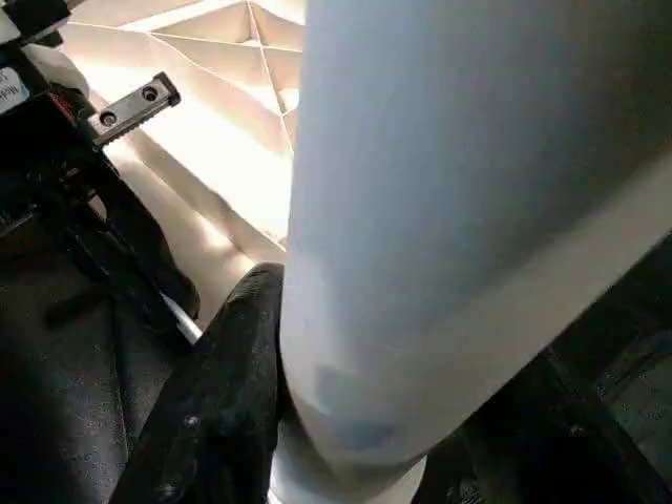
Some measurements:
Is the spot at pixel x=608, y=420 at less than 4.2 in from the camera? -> Yes.
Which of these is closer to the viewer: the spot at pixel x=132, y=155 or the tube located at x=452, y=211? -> The tube located at x=452, y=211.
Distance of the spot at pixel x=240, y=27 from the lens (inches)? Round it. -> 18 in.
